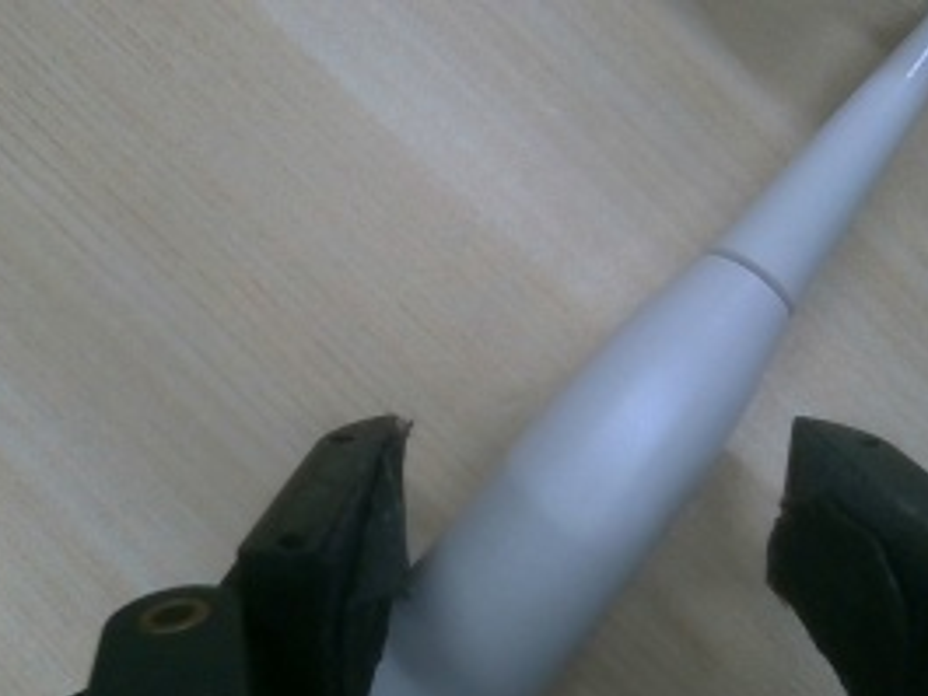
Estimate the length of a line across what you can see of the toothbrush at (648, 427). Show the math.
True size: about 2.4 cm
Edges: (580, 374), (706, 473)
Size in pixels = sqrt((706 - 580)^2 + (473 - 374)^2) = 160 px
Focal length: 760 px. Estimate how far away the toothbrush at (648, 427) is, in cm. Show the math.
Distance from the camera = focal length * true size / size in pixels = 760 * 2.4 / 160 = 11.4 cm
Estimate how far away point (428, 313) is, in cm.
12.6
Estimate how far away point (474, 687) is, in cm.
9.9
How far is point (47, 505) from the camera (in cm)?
12.2
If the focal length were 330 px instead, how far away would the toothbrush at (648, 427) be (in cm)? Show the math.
Distance from the camera = focal length * true size / size in pixels = 330 * 2.4 / 160 = 5.0 cm
